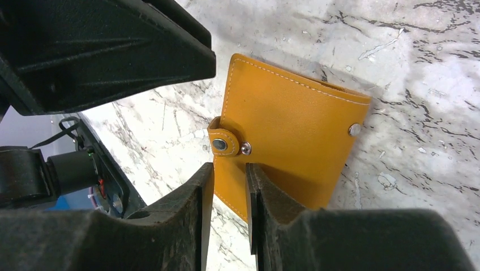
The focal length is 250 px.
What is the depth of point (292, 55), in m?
0.138
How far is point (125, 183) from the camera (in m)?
0.353
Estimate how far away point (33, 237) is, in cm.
3.1
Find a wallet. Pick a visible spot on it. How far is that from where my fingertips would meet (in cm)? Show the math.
Where the fingertips would meet: pixel (230, 167), depth ~ 14.9 cm
Wallet: pixel (287, 126), depth ~ 12.8 cm
Forward = object depth - fingertip depth = 12.8 - 14.9 = -2.1 cm
Right of the fingertips ~ 3.0 cm
Down from the fingertips ~ -2.4 cm
Distance = sqrt(forward**2 + right**2 + down**2) = sqrt((-2.1)**2 + 3.0**2 + (-2.4)**2) = 4.4 cm
